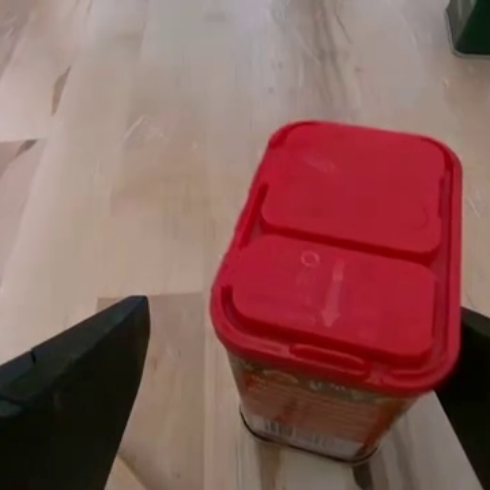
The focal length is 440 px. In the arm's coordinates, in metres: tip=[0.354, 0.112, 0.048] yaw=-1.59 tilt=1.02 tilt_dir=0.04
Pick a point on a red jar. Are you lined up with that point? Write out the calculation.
Red jar: at (336, 278)
Spot straight below the gripper: (289, 322)
Offset right in the image: about 0.009 m
Offset up in the image: about -0.008 m, ignoring height (the point only appears above the landing spot because of the viewpoint)
Image right, in the arm's axes = (cos(yaw), sin(yaw)) = (cos(-1.59), sin(-1.59)) = (-0.019, -1.000)
Image up, in the arm's axes = (-sin(yaw), cos(yaw)) = (1.000, -0.019)
Move = offset right * image right + offset up * image up = 0.009 * (-0.019, -1.000) + (-0.008) * (1.000, -0.019) = (-0.008, -0.009) m
Target = tip + move = (0.354, 0.112) + (-0.008, -0.009) = (0.346, 0.103) m
Length of the move = sqrt((-0.008)^2 + (-0.009)^2) = 0.012 m
Lined up (within 0.02 m)? 0.012 < 0.02, so yes
